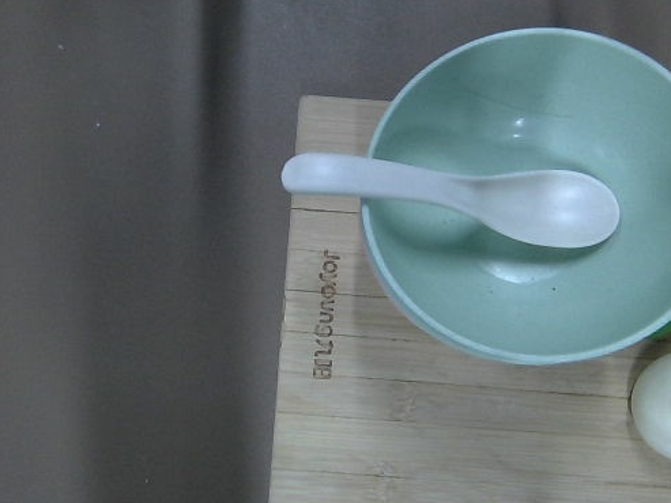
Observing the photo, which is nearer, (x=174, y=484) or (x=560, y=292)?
(x=560, y=292)

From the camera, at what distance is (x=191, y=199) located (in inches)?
14.13

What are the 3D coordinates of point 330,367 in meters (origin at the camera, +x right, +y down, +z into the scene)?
(-0.003, 0.063, 0.340)

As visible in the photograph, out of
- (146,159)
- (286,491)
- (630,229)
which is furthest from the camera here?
(146,159)

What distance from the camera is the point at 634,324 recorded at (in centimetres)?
22.4

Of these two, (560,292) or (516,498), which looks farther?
(516,498)

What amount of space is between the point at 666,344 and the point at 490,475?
0.12m

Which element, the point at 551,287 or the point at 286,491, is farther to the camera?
the point at 286,491

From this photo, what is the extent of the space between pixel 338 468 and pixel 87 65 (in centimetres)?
26.7

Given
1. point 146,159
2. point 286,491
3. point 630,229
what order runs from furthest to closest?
point 146,159 > point 286,491 > point 630,229

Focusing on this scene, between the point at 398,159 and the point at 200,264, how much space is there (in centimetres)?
14.4

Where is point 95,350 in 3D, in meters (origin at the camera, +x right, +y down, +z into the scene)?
(-0.136, 0.056, 0.356)

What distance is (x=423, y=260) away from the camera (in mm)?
273

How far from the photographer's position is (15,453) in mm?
353

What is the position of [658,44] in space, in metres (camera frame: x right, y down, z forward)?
(0.185, -0.119, 0.363)

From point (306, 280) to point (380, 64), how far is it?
0.13 metres

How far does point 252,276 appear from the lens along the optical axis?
0.36m

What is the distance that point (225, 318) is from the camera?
1.169 feet

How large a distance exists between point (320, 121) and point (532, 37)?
12.6 centimetres

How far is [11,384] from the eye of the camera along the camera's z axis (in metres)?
0.35

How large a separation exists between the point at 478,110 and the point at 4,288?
0.905 ft

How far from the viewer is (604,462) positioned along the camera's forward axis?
1.115 feet

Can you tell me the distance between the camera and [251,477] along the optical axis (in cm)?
35.3
